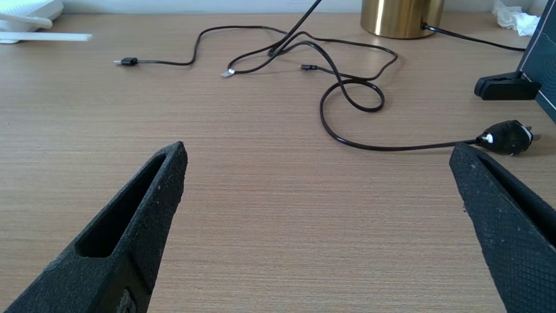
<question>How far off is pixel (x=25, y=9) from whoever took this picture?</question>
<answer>0.550 m</answer>
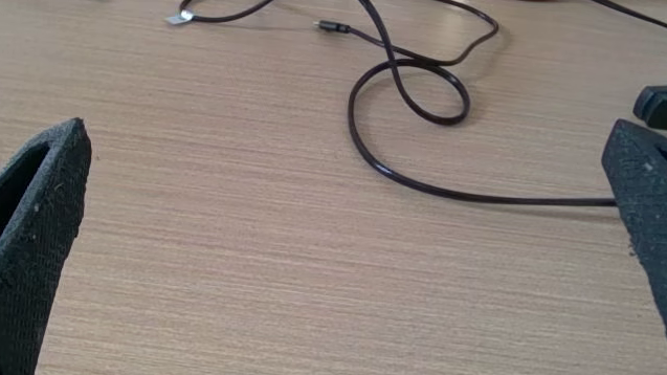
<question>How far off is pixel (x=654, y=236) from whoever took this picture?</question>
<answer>0.111 m</answer>
